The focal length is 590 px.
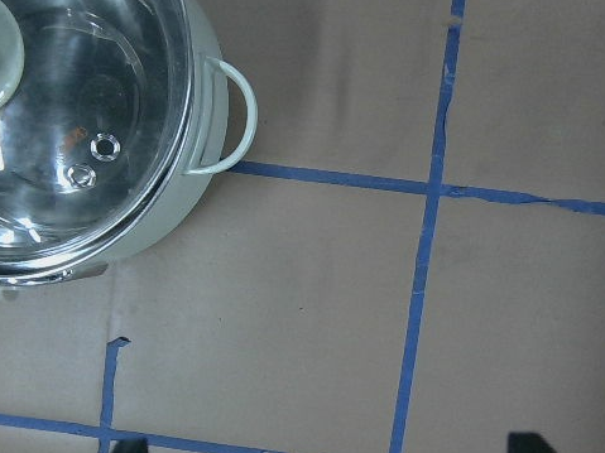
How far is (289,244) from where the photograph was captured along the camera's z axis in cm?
47.6

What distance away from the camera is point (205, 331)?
482 millimetres

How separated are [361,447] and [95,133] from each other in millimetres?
327

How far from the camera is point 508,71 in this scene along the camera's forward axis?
462 millimetres

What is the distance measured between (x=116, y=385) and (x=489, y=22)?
419mm

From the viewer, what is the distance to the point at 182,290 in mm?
480

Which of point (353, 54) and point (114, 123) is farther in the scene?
point (353, 54)

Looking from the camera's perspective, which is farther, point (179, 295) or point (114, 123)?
point (179, 295)

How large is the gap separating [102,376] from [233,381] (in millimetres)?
110

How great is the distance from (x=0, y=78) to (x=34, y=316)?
0.248 meters

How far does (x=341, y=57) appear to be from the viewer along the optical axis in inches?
18.26

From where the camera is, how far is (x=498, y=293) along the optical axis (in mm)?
475

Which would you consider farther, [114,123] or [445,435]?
[445,435]

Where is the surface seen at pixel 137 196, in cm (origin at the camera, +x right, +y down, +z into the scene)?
(-9.7, -1.8, 34.1)

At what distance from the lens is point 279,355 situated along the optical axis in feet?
1.583

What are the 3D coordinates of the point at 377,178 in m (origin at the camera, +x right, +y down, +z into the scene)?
(0.059, -0.038, 0.470)

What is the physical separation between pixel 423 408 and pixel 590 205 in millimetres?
209

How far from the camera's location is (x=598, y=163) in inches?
18.35

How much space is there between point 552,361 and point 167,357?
0.314 m

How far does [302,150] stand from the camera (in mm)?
470

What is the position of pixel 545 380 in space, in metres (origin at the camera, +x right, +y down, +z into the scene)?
(0.196, 0.125, 0.480)
